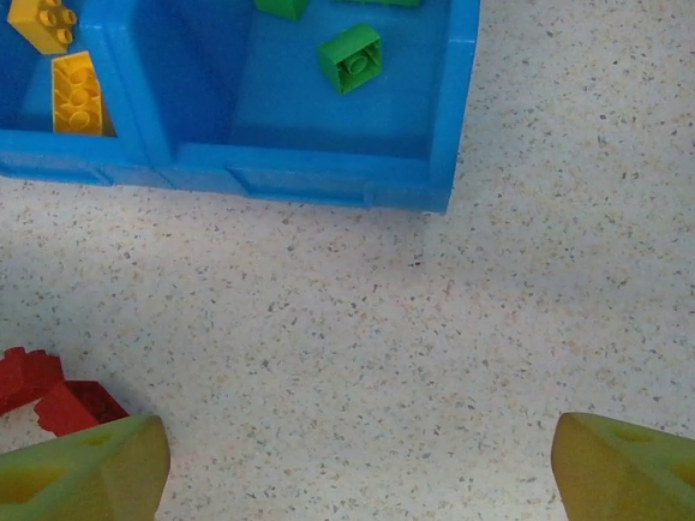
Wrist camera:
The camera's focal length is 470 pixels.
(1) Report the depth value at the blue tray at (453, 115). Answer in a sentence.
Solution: The distance between the lens and the blue tray at (453, 115) is 19.4cm.
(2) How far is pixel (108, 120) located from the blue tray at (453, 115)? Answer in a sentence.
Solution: Measured point to point, pixel (108, 120) and the blue tray at (453, 115) are 21.7cm apart.
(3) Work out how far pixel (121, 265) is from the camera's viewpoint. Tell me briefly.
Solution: From the viewpoint of this photo, pixel (121, 265) is 28.8cm away.
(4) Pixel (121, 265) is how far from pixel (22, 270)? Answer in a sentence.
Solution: The actual distance between pixel (22, 270) and pixel (121, 265) is close to 6.7cm.
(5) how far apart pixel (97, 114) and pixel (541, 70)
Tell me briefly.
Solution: The 3D distance between pixel (97, 114) and pixel (541, 70) comes to 28.0cm.
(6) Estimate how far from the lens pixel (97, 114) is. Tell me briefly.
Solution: In this image, the depth of pixel (97, 114) is roughly 29.4cm.
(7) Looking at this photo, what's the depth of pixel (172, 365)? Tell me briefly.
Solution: The z-distance from the camera to pixel (172, 365) is 26.8cm.
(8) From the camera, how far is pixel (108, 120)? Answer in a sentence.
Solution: The distance between the camera and pixel (108, 120) comes out to 29.2cm.
